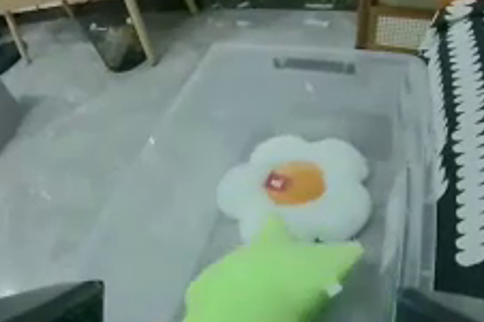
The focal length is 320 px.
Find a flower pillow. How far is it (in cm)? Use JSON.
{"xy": [296, 187], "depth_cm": 71.4}
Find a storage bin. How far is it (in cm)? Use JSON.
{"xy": [187, 174], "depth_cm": 64.7}
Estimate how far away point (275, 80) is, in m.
0.73
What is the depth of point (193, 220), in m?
0.68
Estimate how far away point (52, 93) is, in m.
1.28
